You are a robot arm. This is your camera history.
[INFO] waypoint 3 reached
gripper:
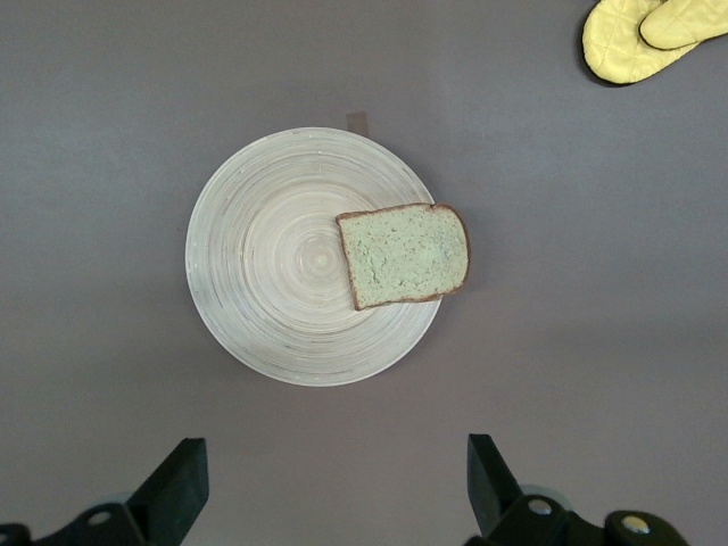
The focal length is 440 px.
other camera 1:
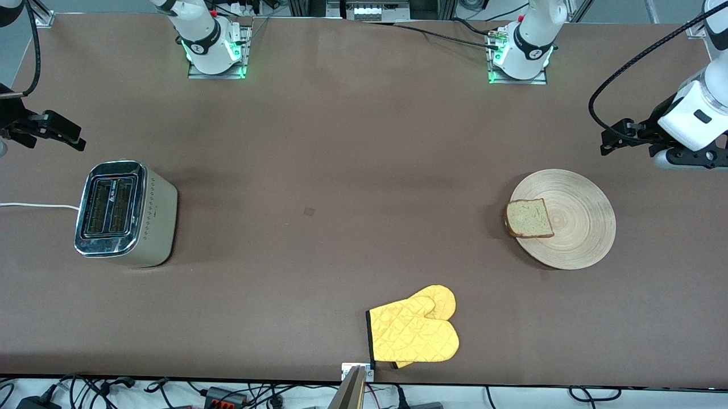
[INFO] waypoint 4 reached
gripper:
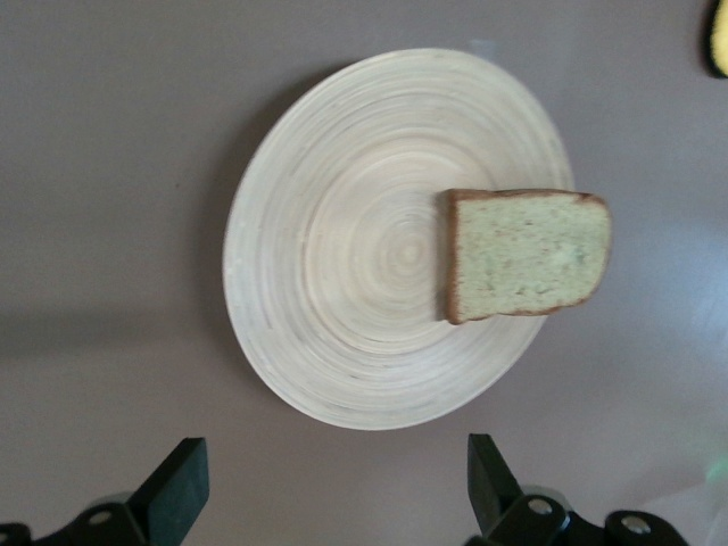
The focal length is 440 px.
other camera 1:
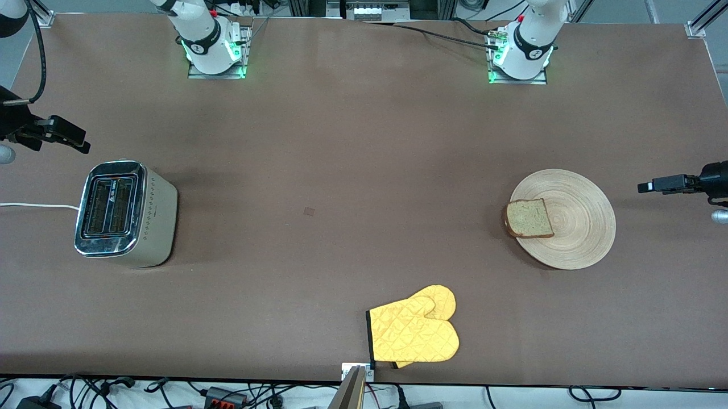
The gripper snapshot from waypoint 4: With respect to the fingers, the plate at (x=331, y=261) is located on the left.
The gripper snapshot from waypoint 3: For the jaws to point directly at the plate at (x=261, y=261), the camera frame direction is up.
